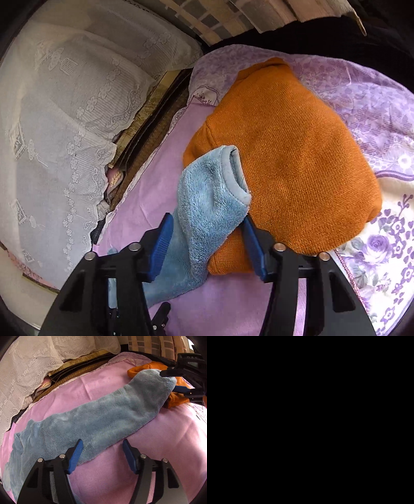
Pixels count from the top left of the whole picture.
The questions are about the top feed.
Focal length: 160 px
> For this image, determine the depth of the orange knitted sweater at pixel (x=285, y=160). (in centimeters) Leave out the unit.
10.2
> How far off is the spot at pixel (x=251, y=231) from whoever took this picture? (in centimeters) Leave out the unit.
9.2
> Along the viewing direction, how far away is the spot at pixel (x=158, y=124)? (in centimeters) Leave out the unit.
49.8
> Can you see whether the spot at pixel (x=195, y=165) or the spot at pixel (x=287, y=212) is farther from the camera?
spot at pixel (x=195, y=165)
> What distance is there between the orange knitted sweater at pixel (x=285, y=160) and the spot at pixel (x=161, y=235)? (in centimeters) Leave out the unit.
9.6
> Which is farther away in this picture, the spot at pixel (x=194, y=260) or the spot at pixel (x=161, y=235)?
spot at pixel (x=194, y=260)
